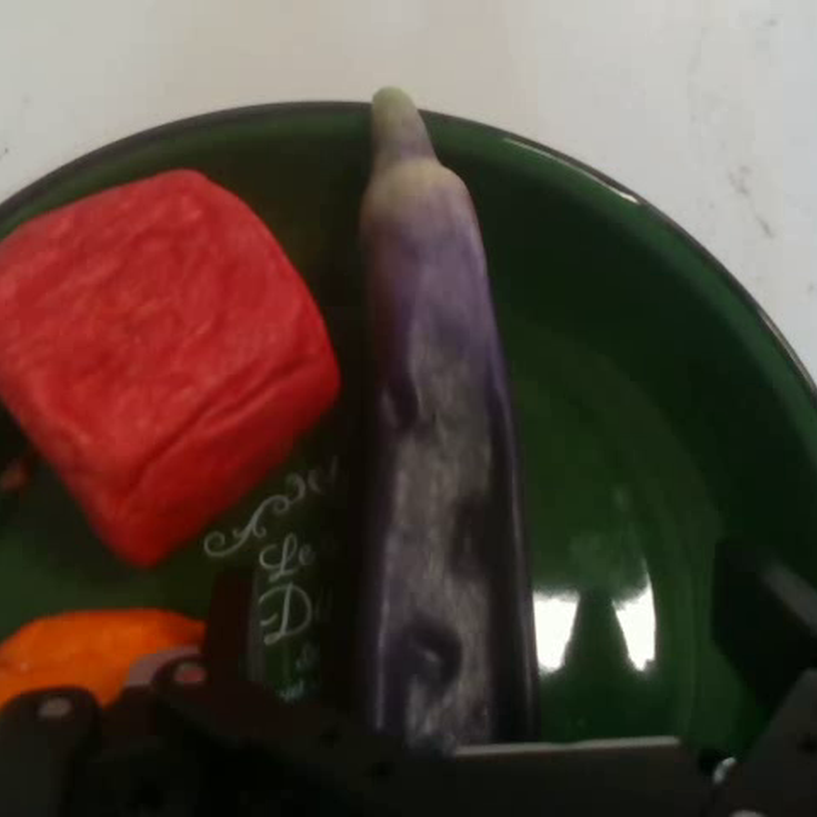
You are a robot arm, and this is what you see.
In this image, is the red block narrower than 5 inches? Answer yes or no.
yes
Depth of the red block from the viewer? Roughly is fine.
7 inches
